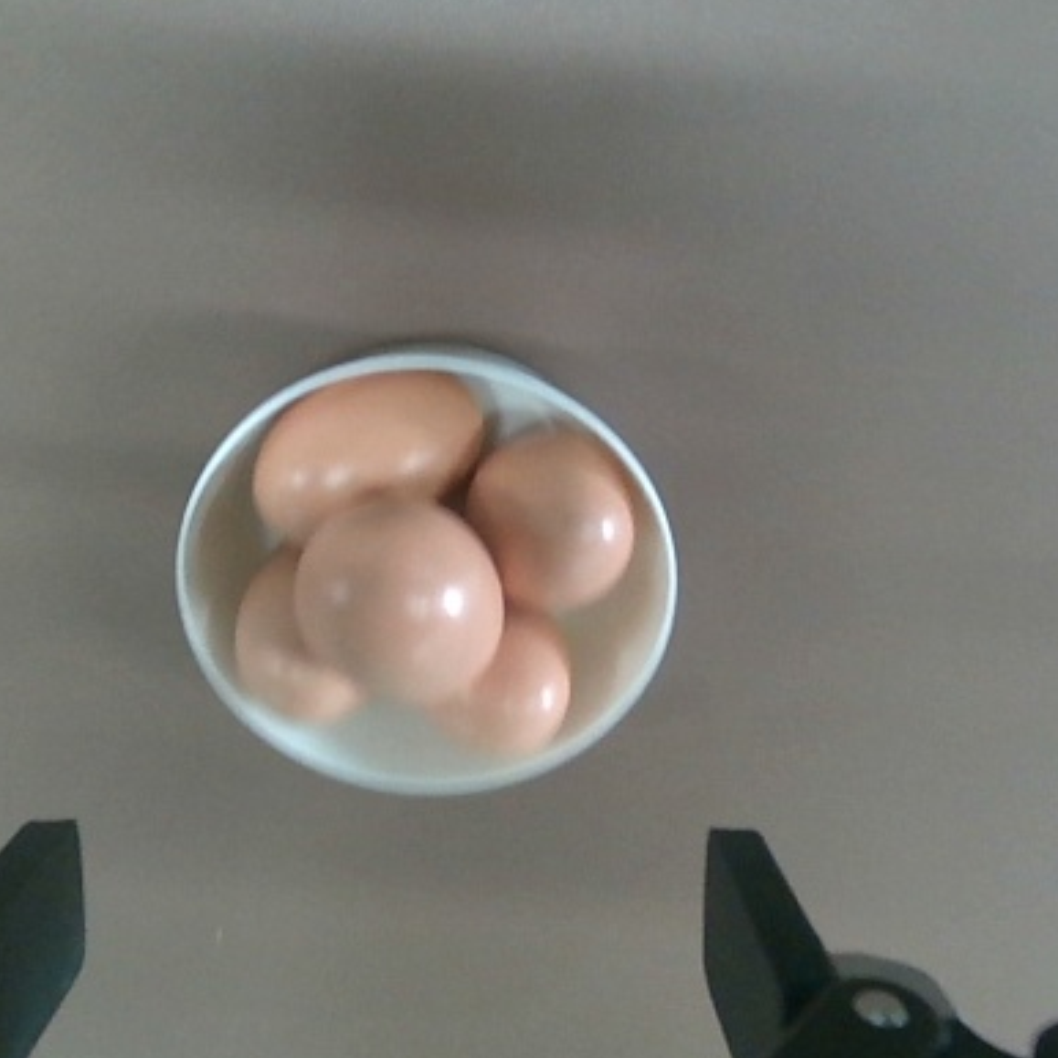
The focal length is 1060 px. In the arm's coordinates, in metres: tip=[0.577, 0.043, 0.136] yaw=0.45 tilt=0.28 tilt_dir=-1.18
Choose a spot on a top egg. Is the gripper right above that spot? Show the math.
Top egg: at (398, 596)
Spot straight below the gripper: (426, 620)
Offset right in the picture: about -0.006 m
Offset up in the picture: about 0.006 m
Picture right, in the arm's axes = (cos(yaw), sin(yaw)) = (cos(0.45), sin(0.45)) = (0.900, 0.435)
Picture up, in the arm's axes = (-sin(yaw), cos(yaw)) = (-0.435, 0.900)
Move = offset right * picture right + offset up * picture up = -0.006 * (0.900, 0.435) + 0.006 * (-0.435, 0.900) = (-0.008, 0.003) m
Goal = tip + move = (0.577, 0.043) + (-0.008, 0.003) = (0.569, 0.046) m
Length of the move = sqrt((-0.008)^2 + 0.003^2) = 0.009 m
Lined up (within 0.02 m)? 0.009 < 0.02, so yes
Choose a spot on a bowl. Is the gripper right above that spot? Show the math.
Bowl: at (417, 768)
Spot straight below the gripper: (426, 620)
Offset right in the picture: about -0.005 m
Offset up in the picture: about -0.061 m
Picture right, in the arm's axes = (cos(yaw), sin(yaw)) = (cos(0.45), sin(0.45)) = (0.900, 0.435)
Picture up, in the arm's axes = (-sin(yaw), cos(yaw)) = (-0.435, 0.900)
Move = offset right * picture right + offset up * picture up = -0.005 * (0.900, 0.435) + (-0.061) * (-0.435, 0.900) = (0.022, -0.057) m
Goal = tip + move = (0.577, 0.043) + (0.022, -0.057) = (0.599, -0.014) m
Length of the move = sqrt(0.022^2 + (-0.057)^2) = 0.061 m
Lined up (within 0.02 m)? 0.061 >= 0.02, so no
